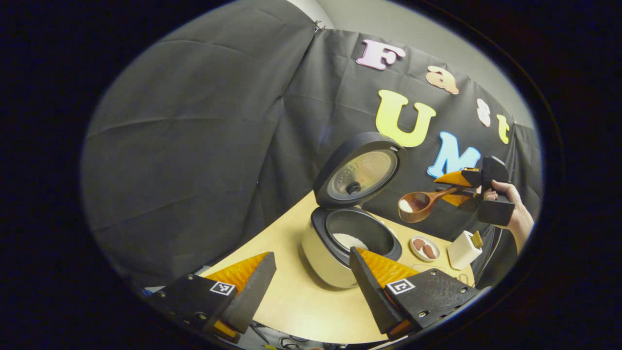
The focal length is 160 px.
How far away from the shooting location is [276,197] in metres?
1.156

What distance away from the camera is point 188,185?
0.558 metres

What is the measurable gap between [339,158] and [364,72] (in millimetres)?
887

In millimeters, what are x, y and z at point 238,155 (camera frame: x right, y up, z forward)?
(-402, 148, 784)

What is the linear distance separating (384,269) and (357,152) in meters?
0.285

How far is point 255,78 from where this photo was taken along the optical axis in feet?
2.071

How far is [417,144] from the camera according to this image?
0.757 m

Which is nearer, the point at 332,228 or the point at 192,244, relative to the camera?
the point at 332,228

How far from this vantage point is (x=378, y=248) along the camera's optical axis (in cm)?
44.0

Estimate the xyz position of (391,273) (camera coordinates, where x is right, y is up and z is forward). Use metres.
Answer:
(0.059, -0.079, 0.082)

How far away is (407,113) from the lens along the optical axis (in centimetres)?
74.0

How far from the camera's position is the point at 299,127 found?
37.91 inches

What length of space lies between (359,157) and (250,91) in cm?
70.3

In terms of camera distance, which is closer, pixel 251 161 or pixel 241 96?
pixel 241 96

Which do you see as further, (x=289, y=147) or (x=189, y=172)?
(x=289, y=147)

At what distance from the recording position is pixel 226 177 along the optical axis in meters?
0.760

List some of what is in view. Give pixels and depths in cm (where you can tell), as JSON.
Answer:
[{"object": "wooden spoon", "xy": [420, 203]}, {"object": "rice cooker", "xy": [340, 248], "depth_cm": 33.6}, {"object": "worktop", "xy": [296, 297]}, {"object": "chopstick holder", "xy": [464, 250]}]

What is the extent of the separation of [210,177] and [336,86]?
0.967m
